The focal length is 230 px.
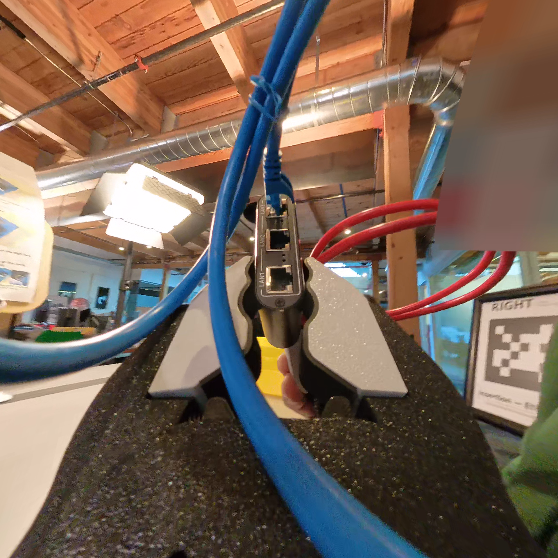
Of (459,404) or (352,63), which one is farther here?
(352,63)

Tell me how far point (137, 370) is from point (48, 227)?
72.4 cm

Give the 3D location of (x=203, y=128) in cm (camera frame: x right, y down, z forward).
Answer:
(-68.8, -136.8, 213.4)

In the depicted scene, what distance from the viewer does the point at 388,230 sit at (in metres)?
0.149

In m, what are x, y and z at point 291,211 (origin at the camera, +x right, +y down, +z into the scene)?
(0.007, -0.036, 0.126)

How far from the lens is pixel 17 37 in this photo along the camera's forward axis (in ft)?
7.021

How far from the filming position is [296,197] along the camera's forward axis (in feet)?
13.577

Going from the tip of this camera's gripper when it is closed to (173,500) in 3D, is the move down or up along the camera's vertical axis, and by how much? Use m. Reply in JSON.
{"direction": "down", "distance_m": 0.049}

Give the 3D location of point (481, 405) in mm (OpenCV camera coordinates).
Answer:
(469, 293, 541)

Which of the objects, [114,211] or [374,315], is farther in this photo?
[114,211]

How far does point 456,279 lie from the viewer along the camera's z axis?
4.659m

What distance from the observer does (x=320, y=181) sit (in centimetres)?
238.5

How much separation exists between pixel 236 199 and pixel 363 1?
107.41 inches

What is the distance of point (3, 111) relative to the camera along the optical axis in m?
2.748

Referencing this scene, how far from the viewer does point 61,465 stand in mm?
49

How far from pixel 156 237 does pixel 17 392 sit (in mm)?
571

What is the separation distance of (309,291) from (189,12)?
2.897 metres

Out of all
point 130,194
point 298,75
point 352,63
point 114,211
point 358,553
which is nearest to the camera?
point 358,553

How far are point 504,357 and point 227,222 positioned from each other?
2.337 ft

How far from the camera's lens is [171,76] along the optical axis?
7.850 ft

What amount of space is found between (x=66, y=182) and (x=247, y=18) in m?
3.010

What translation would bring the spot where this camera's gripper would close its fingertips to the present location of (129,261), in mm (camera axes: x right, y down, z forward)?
(-532, -51, 690)

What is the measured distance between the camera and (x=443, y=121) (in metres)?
1.820

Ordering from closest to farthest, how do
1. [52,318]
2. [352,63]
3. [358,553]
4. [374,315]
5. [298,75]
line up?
[358,553]
[374,315]
[352,63]
[298,75]
[52,318]

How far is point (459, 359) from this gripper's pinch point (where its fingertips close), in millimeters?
5191

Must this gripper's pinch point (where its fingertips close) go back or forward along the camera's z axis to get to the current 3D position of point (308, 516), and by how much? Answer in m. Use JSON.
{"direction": "back", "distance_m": 0.104}
